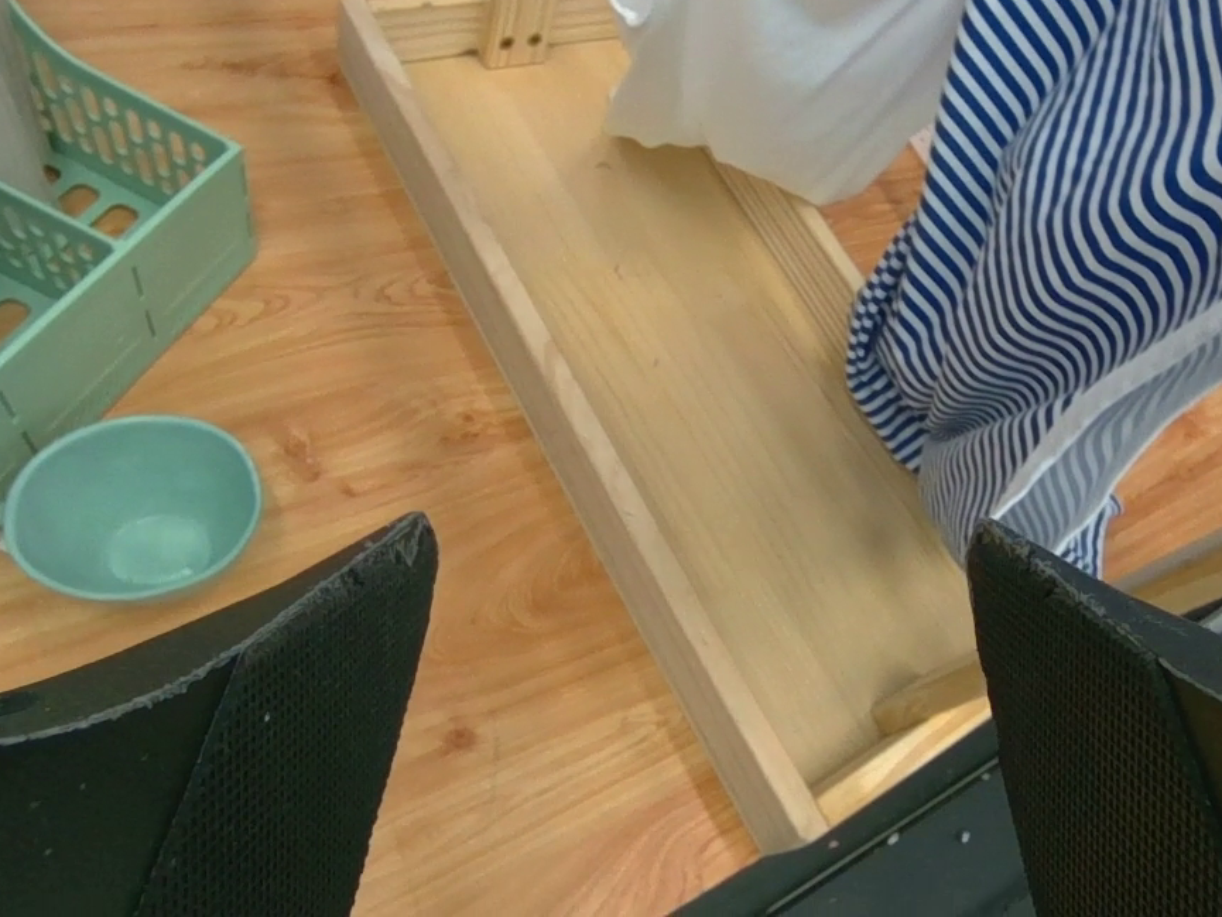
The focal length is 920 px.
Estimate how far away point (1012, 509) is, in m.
0.358
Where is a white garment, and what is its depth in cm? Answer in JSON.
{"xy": [787, 0], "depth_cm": 41.2}
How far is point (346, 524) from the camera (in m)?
0.475
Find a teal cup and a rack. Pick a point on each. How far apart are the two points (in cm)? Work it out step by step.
Teal cup: pixel (122, 519), depth: about 43.0 cm
Rack: pixel (656, 279), depth: about 61.5 cm
Offset across the image: about 28.1 cm
Depth offset = 61.5 - 43.0 = 18.5 cm
Total distance = sqrt(offset across the image^2 + depth offset^2) = sqrt(28.1^2 + 18.5^2) = 33.6 cm
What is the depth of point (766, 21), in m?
0.426
